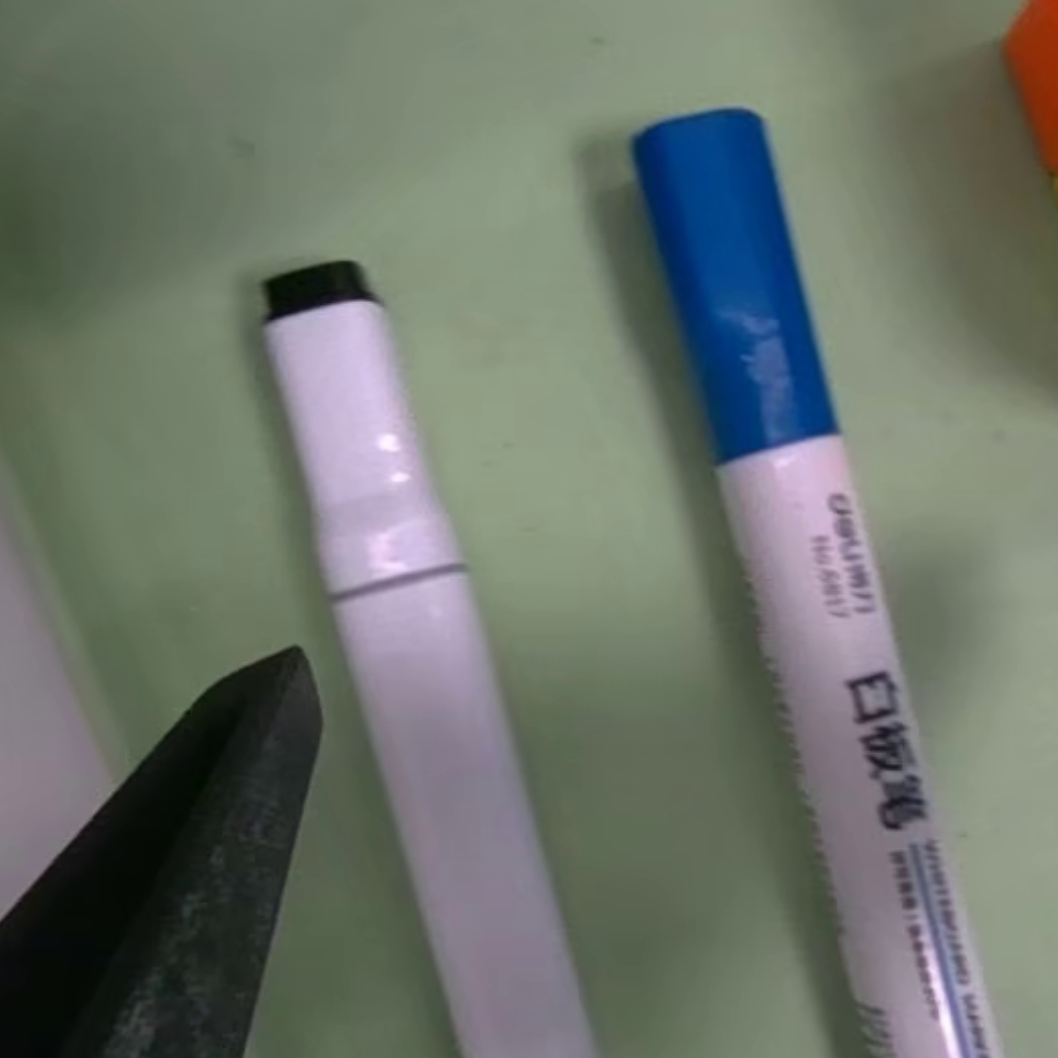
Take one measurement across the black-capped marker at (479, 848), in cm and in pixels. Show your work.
Real size ≈ 1.6 cm
Endpoints: (409, 869), (539, 832)
Size in the image = √((539 - 409)² + (869 - 832)²) = 135 px
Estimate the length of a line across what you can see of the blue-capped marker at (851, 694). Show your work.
Real size ≈ 1.5 cm
Endpoints: (782, 713), (904, 681)
Size in the image = √((904 - 782)² + (713 - 681)²) = 126 px
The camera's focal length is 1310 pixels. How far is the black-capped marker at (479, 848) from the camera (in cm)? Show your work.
Depth = focal length × real size / size in the image = 1310 × 1.6 / 135 = 15.5 cm
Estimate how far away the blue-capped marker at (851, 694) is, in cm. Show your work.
Depth = focal length × real size / size in the image = 1310 × 1.5 / 126 = 15.6 cm
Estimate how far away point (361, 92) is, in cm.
15.8
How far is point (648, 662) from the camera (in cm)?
16.8
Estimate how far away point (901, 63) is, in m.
0.162
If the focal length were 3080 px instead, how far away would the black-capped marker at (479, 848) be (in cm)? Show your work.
Depth = focal length × real size / size in the image = 3080 × 1.6 / 135 = 36.5 cm
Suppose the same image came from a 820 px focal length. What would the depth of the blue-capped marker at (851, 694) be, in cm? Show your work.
Depth = focal length × real size / size in the image = 820 × 1.5 / 126 = 9.8 cm
